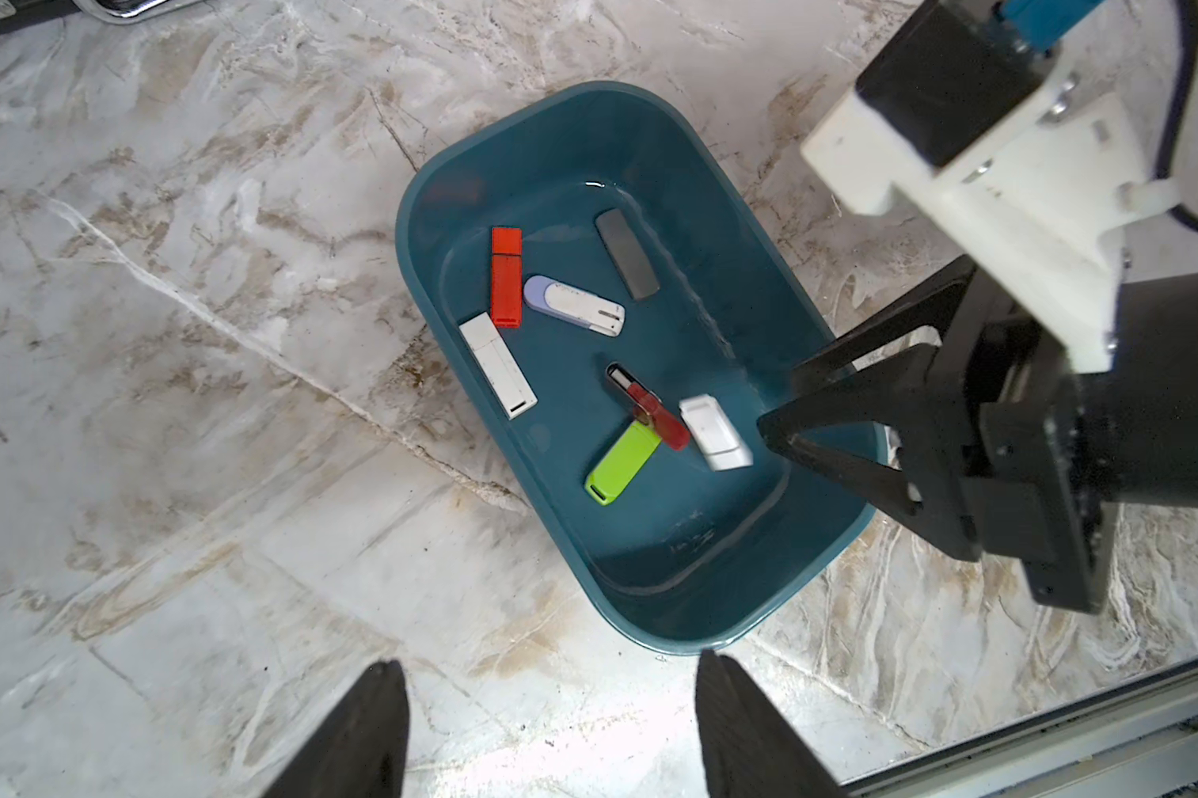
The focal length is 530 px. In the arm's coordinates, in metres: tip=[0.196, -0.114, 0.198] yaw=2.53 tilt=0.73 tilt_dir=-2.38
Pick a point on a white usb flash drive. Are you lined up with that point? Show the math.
White usb flash drive: pixel (481, 336)
Going straight down, the gripper lands at: (495, 575)
Error right in the image ≈ -0.011 m
Error up in the image ≈ 0.116 m
Image right, in the arm's axes = (cos(yaw), sin(yaw)) = (cos(2.53), sin(2.53)) = (-0.819, 0.574)
Image up, in the arm's axes = (-sin(yaw), cos(yaw)) = (-0.574, -0.819)
Move = error right × image right + error up × image up = -0.011 × (-0.819, 0.574) + 0.116 × (-0.574, -0.819) = (-0.058, -0.101) m
Target = tip + move = (0.196, -0.114) + (-0.058, -0.101) = (0.138, -0.215) m
Distance to move = √((-0.058)² + (-0.101)²) = 0.116 m
Lined up (within 0.02 m)? 0.116 ≥ 0.02, so no
